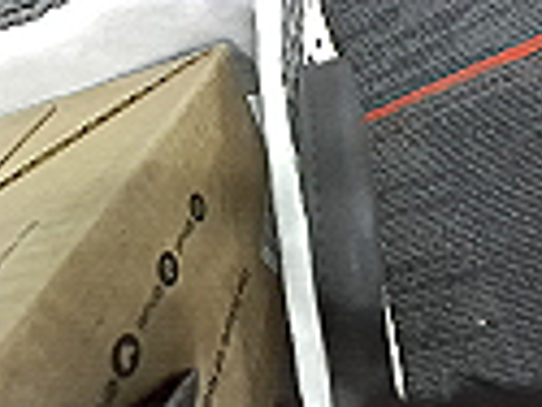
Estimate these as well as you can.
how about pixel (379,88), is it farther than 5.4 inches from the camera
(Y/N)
Y.
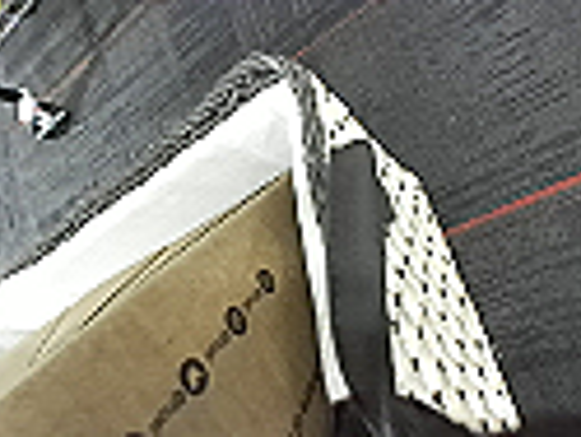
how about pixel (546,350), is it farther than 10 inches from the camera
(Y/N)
Y.
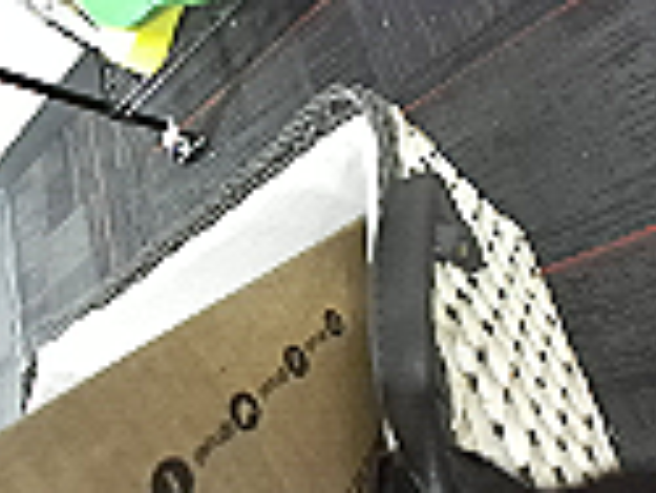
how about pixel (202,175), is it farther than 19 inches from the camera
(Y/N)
Y.
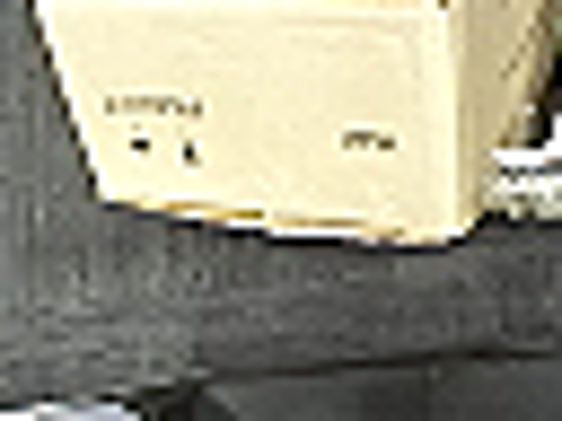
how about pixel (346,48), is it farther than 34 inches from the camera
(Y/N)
N.
